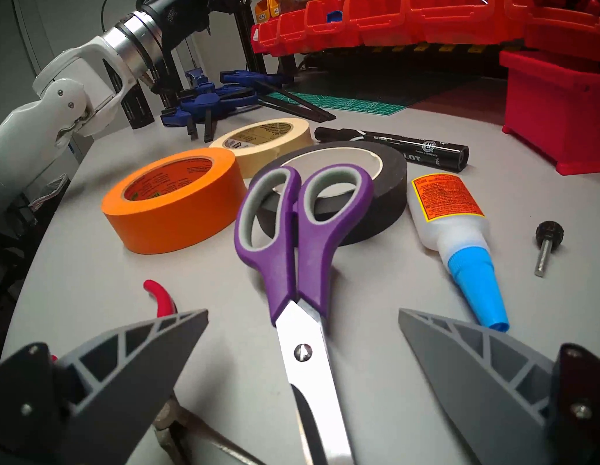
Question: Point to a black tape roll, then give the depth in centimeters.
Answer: 387,193, 16.0cm

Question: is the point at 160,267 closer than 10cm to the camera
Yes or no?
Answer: no

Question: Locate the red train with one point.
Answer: no red train visible

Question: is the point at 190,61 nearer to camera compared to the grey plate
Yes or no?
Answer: not in frame

